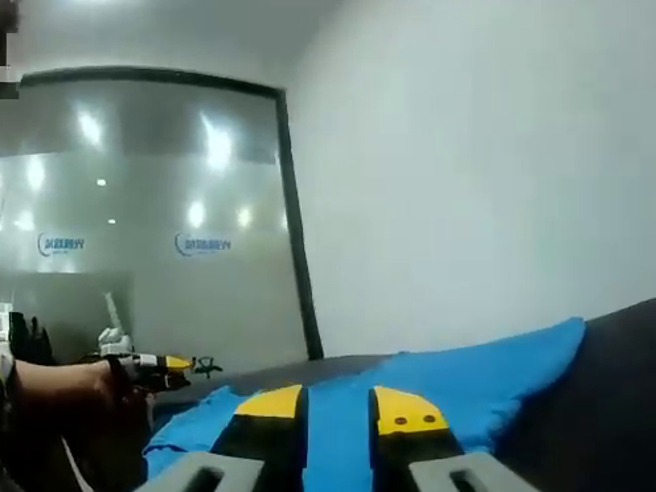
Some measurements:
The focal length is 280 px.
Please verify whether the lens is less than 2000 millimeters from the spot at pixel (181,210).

yes

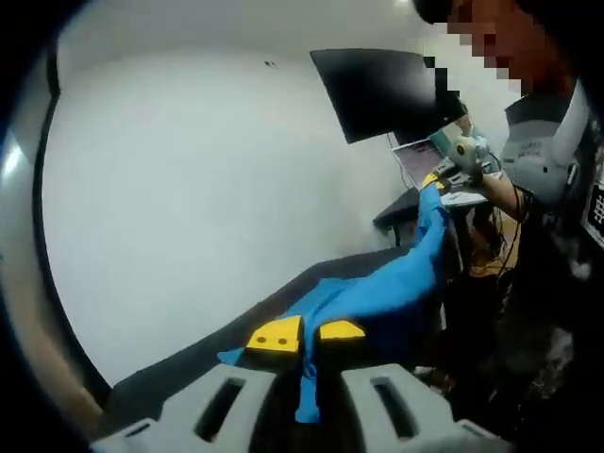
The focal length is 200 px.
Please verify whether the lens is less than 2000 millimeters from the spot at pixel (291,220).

yes

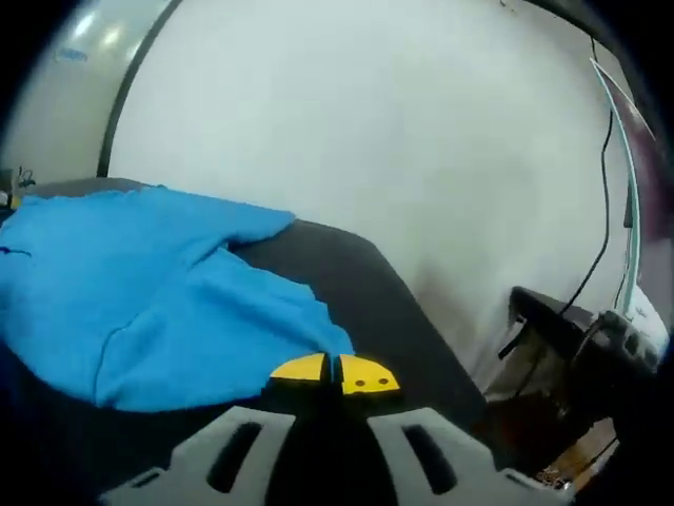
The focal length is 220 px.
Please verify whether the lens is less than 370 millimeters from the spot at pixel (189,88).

no

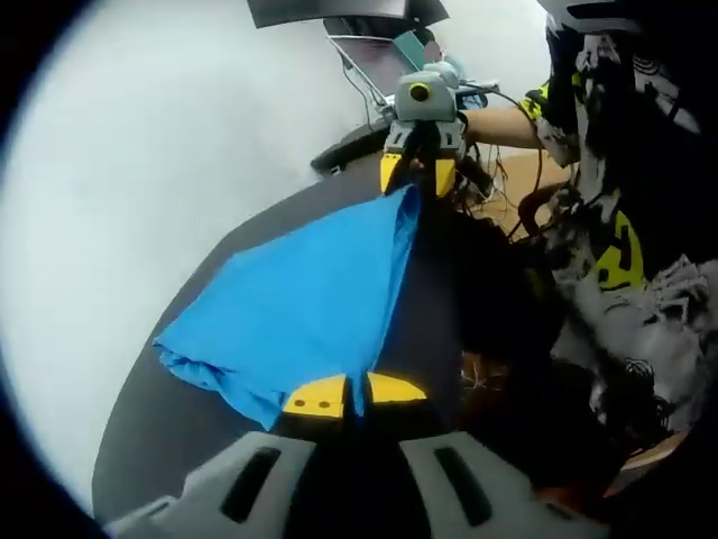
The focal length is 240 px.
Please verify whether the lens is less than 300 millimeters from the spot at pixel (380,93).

no

